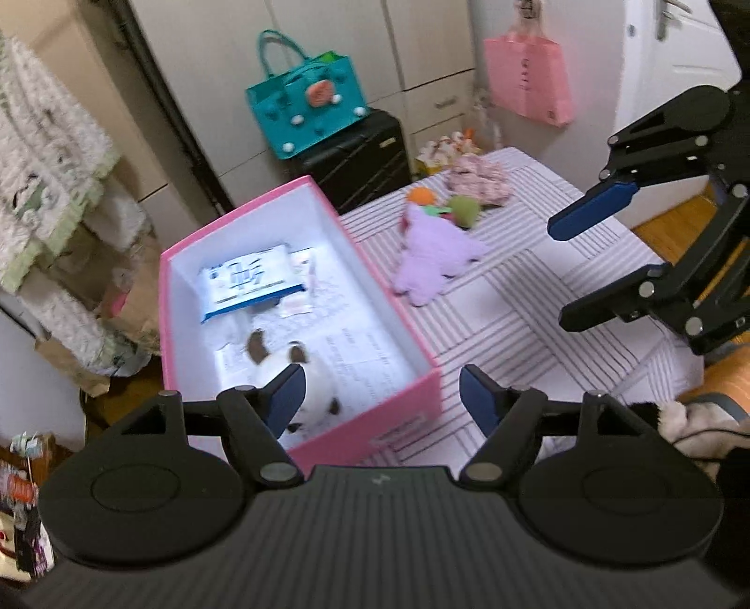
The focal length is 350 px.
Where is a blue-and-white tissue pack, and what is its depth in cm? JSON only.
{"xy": [244, 281], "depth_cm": 38.8}
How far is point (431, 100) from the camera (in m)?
1.188
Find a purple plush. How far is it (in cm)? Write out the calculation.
Pixel: (431, 263)
Edge pixels: (404, 294), (450, 222)
Span in the image = √((450 − 404)² + (294 − 222)²) = 85 px
True span ≈ 9.8 cm
Depth = focal length × true span / span in the image = 350 × 9.8 / 85 = 40.4 cm
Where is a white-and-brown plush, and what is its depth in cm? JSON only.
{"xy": [314, 380], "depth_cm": 29.2}
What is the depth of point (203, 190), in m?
1.248
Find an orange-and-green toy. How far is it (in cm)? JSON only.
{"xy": [422, 196], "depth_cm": 44.8}
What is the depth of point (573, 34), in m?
0.660
